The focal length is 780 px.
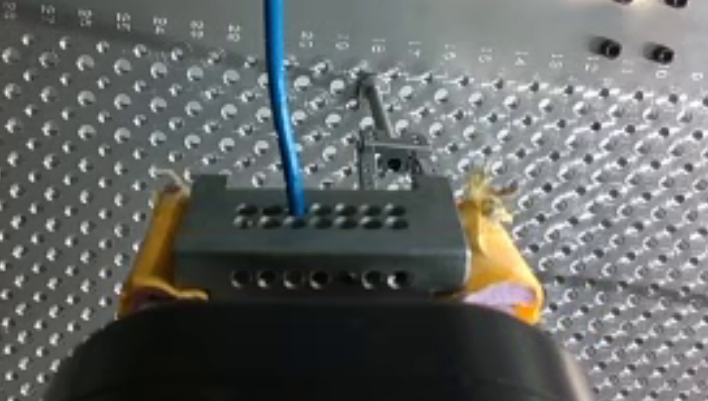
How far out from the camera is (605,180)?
19.32 inches

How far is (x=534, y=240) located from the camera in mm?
505

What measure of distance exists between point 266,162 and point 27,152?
145 mm

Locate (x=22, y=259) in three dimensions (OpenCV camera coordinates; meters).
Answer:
(-0.213, 0.038, 0.496)

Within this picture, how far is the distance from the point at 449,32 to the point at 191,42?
5.86 inches

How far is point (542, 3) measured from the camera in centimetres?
44.7

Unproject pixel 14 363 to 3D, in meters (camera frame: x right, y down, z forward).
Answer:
(-0.230, 0.110, 0.526)

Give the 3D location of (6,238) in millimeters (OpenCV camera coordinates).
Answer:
(-221, 24, 491)

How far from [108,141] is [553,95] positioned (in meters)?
0.268

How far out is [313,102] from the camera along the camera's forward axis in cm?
46.6

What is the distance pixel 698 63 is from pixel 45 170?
0.393 m

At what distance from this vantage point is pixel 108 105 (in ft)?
1.510

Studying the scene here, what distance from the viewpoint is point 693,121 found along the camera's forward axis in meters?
0.477

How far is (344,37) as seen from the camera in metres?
0.451

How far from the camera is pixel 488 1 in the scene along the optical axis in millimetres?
446

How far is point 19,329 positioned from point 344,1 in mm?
303

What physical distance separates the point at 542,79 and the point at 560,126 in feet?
0.106

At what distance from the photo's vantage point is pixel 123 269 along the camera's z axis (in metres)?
0.502
